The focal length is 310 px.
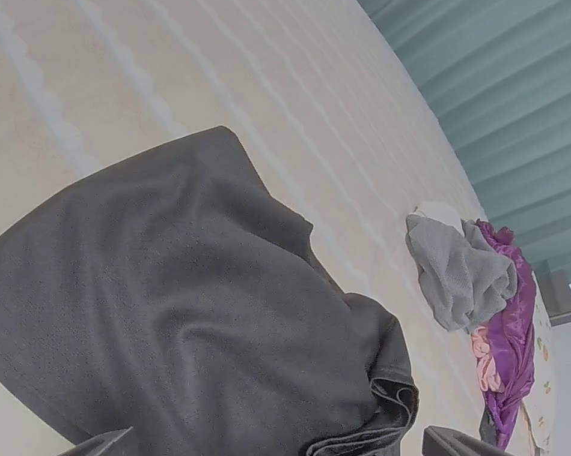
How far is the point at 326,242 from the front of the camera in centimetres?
29.1

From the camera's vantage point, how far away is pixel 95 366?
0.117 meters

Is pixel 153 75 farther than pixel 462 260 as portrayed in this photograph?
No

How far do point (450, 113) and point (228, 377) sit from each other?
1.614 meters

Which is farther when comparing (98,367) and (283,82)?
(283,82)

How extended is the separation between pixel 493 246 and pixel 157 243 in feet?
1.832

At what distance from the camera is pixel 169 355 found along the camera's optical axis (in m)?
0.140

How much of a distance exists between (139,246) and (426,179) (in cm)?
61.7

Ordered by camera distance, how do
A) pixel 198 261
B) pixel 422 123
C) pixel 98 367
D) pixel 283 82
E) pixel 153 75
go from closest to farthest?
1. pixel 98 367
2. pixel 198 261
3. pixel 153 75
4. pixel 283 82
5. pixel 422 123

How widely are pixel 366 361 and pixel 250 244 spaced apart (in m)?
0.137

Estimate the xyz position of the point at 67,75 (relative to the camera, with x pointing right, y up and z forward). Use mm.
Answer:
(-143, 108, 176)

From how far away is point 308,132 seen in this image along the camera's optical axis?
353mm

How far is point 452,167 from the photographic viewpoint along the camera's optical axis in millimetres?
980

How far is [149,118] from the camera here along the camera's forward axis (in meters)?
0.209

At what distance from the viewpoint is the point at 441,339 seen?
1.314ft

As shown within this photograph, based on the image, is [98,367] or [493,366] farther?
[493,366]

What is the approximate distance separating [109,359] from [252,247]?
9.7 centimetres

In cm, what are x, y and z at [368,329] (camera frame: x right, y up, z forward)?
(6.7, -8.0, 23.7)

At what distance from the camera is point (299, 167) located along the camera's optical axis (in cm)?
31.0

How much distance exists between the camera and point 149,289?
148mm

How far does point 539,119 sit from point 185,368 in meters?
1.686

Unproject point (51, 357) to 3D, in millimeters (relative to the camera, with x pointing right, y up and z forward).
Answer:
(-102, -52, 107)

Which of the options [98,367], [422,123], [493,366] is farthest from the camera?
[422,123]
